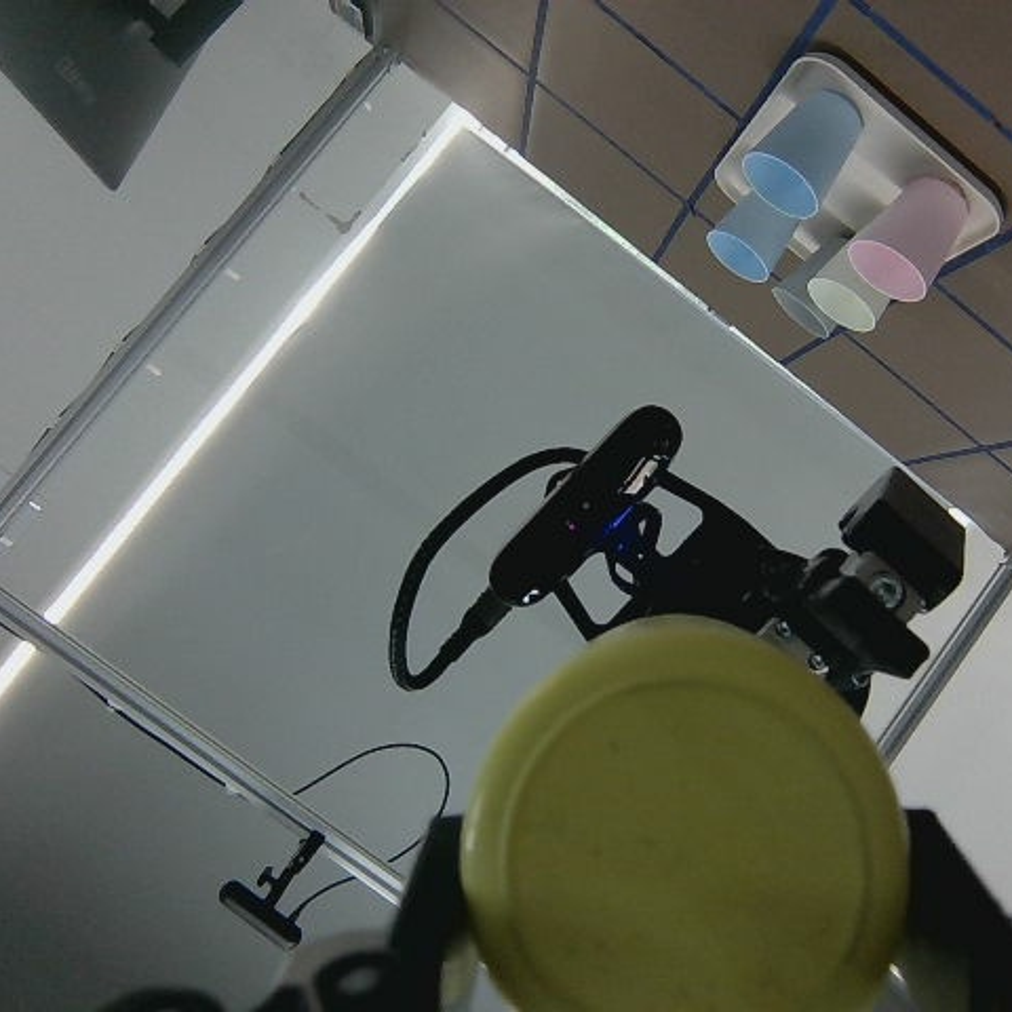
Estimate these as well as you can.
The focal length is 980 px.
Prompt: Give your best guess for how wide the blue cup at x=793, y=169 is.
Response: 6.4cm

